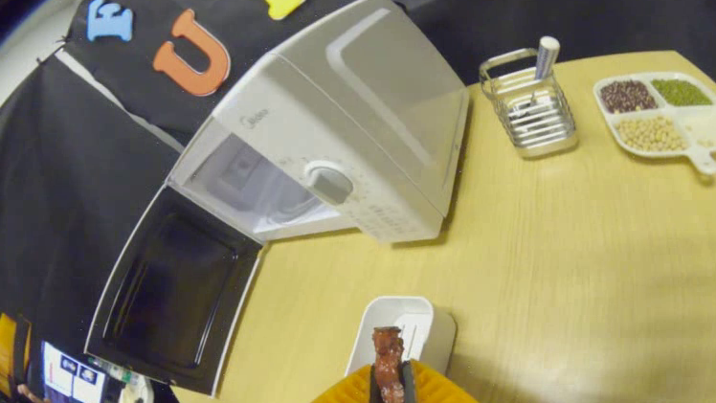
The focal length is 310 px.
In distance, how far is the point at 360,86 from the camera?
251 millimetres

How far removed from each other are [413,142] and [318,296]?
25.7 cm

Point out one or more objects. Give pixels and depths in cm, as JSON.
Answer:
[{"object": "open white microwave", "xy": [327, 143], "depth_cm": 22.7}, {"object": "small reddish-brown strip", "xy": [389, 369], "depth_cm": 11.9}]

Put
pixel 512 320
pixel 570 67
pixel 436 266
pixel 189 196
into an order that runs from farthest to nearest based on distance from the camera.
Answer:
pixel 189 196
pixel 570 67
pixel 436 266
pixel 512 320

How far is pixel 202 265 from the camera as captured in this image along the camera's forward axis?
0.505m

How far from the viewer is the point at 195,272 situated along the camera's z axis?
0.492 meters

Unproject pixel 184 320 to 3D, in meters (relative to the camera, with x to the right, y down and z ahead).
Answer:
(-0.313, 0.222, 0.440)

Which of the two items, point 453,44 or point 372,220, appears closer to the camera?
point 372,220

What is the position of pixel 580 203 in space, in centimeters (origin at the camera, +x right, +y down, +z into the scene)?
(20.3, -0.6, 22.9)

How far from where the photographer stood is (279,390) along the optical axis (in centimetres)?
32.5

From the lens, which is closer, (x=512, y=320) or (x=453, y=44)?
(x=512, y=320)

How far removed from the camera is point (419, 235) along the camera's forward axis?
0.975ft

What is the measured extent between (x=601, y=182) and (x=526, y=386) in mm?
218

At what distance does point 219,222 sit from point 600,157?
0.606 m

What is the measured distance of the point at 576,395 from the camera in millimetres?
129

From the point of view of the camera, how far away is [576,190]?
0.784 feet

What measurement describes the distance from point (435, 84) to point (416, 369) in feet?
1.151

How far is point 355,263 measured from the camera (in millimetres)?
384
